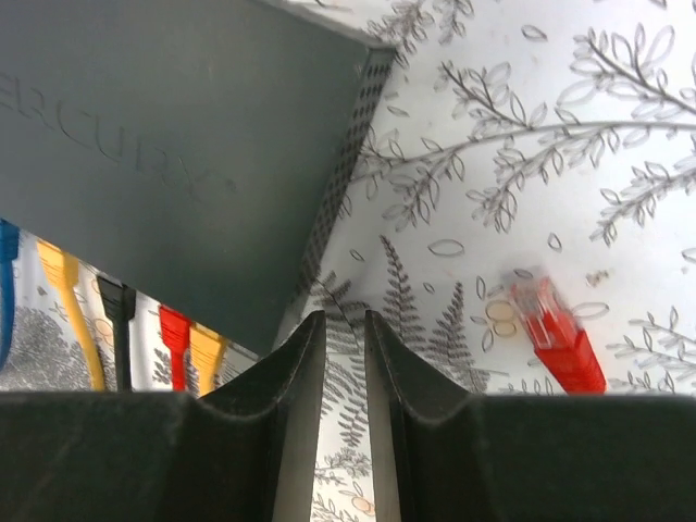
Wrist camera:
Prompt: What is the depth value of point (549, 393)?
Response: 141 mm

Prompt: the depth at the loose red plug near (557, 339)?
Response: 121 mm

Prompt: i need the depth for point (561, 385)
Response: 133 mm

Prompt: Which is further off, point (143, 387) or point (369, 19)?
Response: point (143, 387)

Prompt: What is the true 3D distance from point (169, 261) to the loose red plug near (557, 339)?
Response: 119 mm

